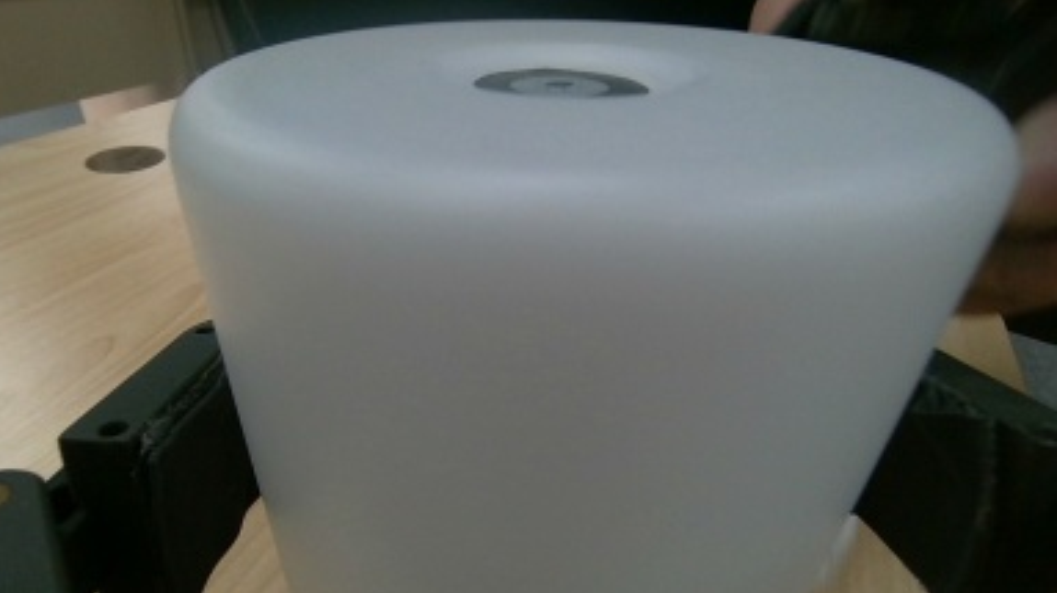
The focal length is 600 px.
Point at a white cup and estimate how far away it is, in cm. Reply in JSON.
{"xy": [591, 244], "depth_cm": 4.4}
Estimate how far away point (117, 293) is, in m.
0.28
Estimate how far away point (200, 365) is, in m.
0.08
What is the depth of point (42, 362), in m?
0.24
